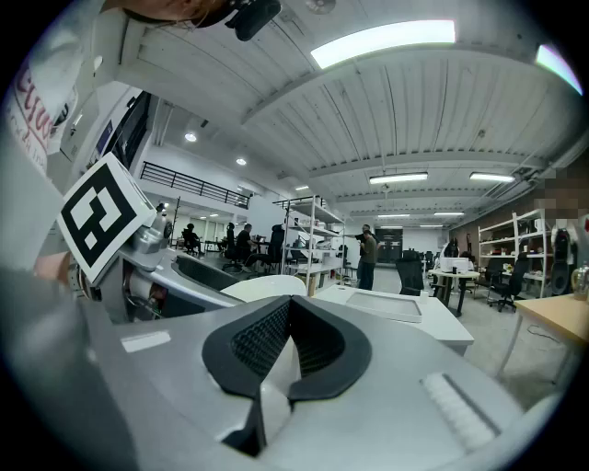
How far is point (411, 176) from where the picture was taken, in meters? A rough figure will do. 1.8 m
Measure point (411, 176) to point (356, 125), straight line. [meters] A rough figure will do. 1.3 m
Report the depth value at point (399, 129). [meters] A rough figure will do. 1.3 m
depth of point (356, 125)
[meters] A rough figure will do. 1.5 m
distance camera point (355, 185)
[meters] A rough figure will do. 3.2 m
Is it more than 0.7 m from the camera to point (375, 112)? Return a boolean. true
